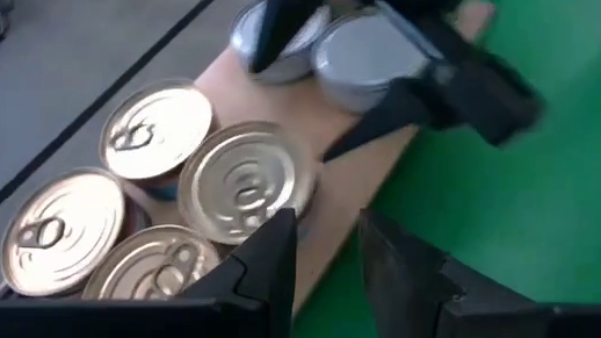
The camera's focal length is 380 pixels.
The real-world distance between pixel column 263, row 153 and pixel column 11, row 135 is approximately 1978 millimetres.
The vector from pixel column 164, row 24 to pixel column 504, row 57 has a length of 1891 millimetres.
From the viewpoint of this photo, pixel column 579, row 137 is 288 millimetres away.
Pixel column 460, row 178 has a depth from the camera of 292 millimetres.
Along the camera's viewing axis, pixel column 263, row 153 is 233 millimetres out.
